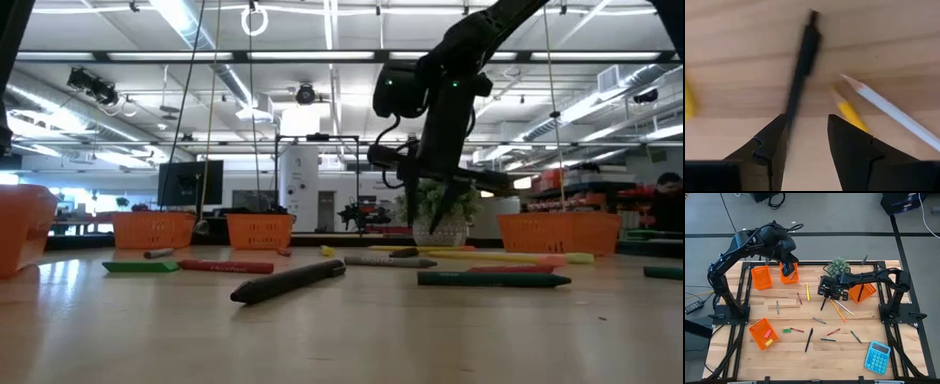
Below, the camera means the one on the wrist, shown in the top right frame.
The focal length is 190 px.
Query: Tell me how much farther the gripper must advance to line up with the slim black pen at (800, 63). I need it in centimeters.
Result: 2.7 cm ahead.
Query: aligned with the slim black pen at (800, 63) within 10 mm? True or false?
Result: False.
